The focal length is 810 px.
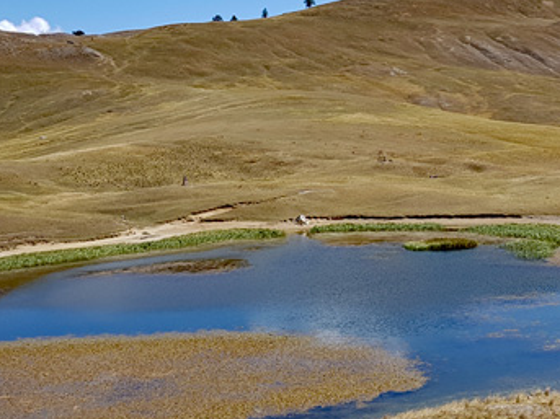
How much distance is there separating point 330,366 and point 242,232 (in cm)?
3821

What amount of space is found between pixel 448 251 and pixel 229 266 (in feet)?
53.7

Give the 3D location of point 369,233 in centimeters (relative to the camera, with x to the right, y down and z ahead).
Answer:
(788, 216, 7120)

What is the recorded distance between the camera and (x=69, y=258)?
67014 mm

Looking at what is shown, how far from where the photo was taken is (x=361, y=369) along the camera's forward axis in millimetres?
34890

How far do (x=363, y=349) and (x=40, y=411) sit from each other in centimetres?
1369

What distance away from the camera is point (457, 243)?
62.7 meters

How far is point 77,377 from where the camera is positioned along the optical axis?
36.7 meters

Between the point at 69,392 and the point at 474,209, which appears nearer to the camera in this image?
the point at 69,392

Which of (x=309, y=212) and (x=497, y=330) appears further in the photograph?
(x=309, y=212)

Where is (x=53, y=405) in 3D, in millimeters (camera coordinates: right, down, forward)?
(-8370, 7351, 33061)

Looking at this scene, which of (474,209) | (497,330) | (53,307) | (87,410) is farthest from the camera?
(474,209)

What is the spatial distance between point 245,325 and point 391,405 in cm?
1521

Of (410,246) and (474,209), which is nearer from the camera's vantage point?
(410,246)

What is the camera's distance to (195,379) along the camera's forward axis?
35190 millimetres

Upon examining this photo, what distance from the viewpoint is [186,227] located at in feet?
254

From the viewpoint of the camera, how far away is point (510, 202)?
76.6 metres

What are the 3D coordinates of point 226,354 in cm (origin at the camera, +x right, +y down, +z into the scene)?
(-234, 663, 3864)

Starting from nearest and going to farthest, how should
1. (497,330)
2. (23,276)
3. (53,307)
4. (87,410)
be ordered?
1. (87,410)
2. (497,330)
3. (53,307)
4. (23,276)

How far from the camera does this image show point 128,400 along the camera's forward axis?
108 ft

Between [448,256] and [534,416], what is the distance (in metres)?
34.5

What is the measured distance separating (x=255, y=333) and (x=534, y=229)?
33181 millimetres

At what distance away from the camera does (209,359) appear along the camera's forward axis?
38034 millimetres
